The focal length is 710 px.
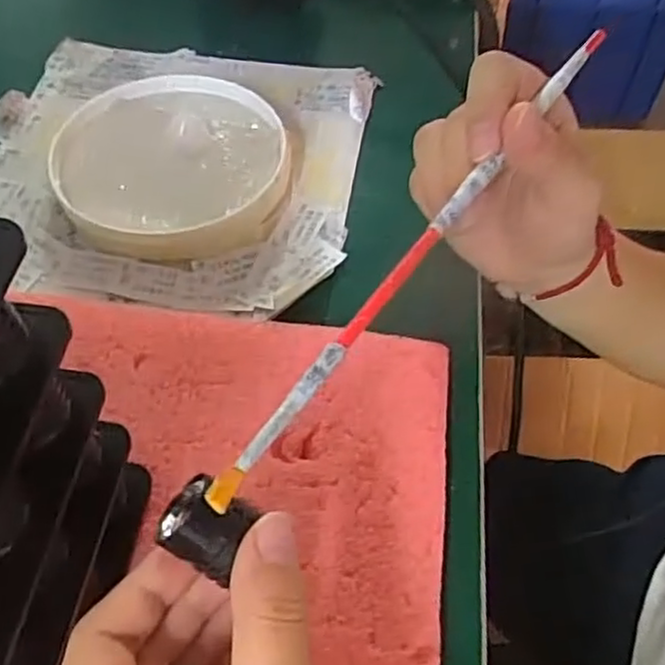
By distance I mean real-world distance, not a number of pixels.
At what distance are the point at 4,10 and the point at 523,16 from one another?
122.1 cm

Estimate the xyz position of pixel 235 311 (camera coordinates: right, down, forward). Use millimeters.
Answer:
(-46, -10, 330)

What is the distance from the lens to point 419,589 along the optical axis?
0.819 ft

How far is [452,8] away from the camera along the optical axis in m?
0.478

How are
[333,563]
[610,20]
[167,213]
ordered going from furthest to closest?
[610,20], [167,213], [333,563]

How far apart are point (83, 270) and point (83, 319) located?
0.121 feet

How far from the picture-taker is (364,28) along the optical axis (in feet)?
1.604

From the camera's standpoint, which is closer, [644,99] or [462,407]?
[462,407]

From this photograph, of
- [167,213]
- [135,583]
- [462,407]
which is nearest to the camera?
[135,583]

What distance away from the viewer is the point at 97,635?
0.190 m

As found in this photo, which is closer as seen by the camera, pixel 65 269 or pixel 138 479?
pixel 138 479

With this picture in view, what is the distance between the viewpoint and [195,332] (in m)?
0.311

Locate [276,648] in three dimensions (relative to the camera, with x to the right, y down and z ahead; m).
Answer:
(-0.014, 0.079, 0.176)

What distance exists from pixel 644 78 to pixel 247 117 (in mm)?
1446

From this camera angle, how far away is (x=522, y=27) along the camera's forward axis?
148.7 cm

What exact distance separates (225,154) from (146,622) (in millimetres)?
246

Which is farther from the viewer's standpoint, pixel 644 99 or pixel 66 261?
pixel 644 99

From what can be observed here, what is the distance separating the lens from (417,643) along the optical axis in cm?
23.9

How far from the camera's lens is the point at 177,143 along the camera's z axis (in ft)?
1.242

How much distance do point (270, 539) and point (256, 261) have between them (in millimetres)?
181

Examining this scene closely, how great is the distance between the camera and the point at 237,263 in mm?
346

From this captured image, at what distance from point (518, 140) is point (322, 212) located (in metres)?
0.132

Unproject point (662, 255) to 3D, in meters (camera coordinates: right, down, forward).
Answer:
(0.175, -0.041, 0.374)
